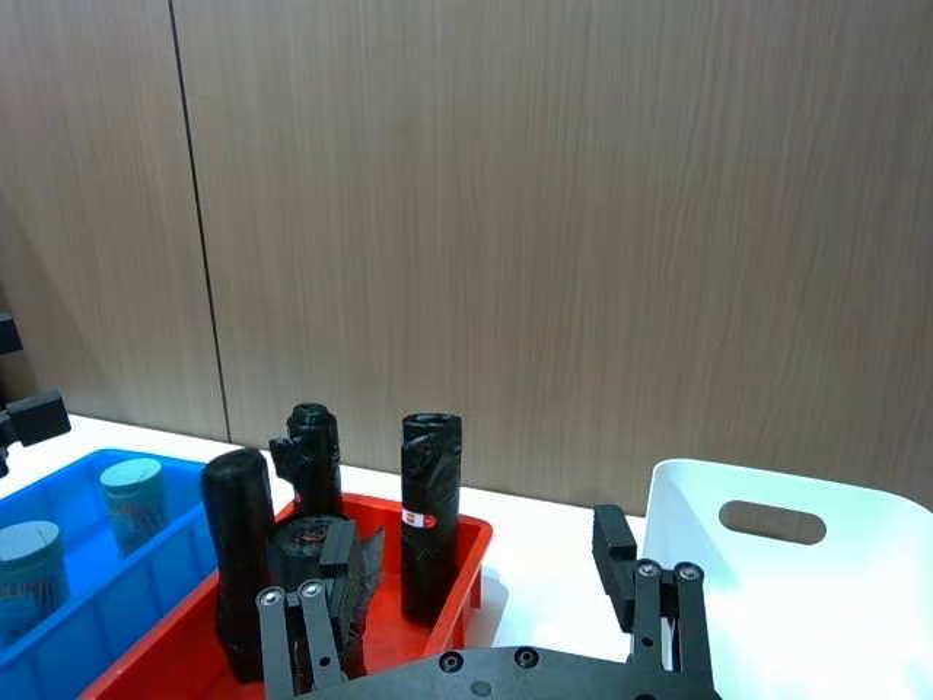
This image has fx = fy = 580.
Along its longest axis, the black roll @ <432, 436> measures 164 millimetres.
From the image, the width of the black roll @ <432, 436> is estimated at 41 millimetres.
